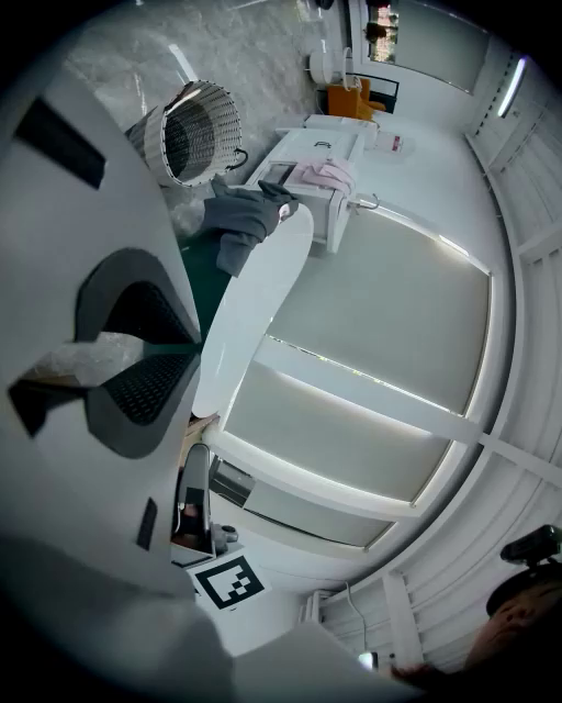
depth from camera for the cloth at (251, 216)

About 48.1 cm.

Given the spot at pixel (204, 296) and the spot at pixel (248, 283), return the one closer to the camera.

The spot at pixel (204, 296).

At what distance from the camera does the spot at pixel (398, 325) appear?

About 119.0 cm.

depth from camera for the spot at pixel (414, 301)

About 116.6 cm.

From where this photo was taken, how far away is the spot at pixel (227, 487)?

About 139.3 cm.

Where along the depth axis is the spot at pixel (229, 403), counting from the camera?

About 139.0 cm.

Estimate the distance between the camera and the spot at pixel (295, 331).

About 135.6 cm.

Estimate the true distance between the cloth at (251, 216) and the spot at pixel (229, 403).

About 135.4 cm.

